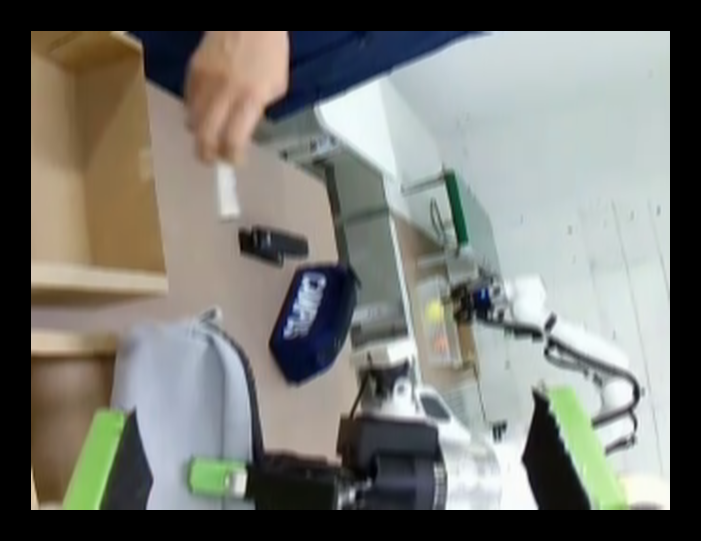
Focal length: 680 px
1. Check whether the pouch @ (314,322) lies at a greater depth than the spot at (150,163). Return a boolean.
True
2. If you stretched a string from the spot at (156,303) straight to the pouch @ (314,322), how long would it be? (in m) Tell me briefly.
Estimated: 0.323 m.
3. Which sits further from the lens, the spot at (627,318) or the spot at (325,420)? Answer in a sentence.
I think the spot at (627,318).
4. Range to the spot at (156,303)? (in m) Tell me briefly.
About 0.704 m from the camera.
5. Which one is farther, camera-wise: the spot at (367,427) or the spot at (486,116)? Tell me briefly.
The spot at (486,116), I'd say.
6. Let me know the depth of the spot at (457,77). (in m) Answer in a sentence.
I'd estimate 3.440 m.
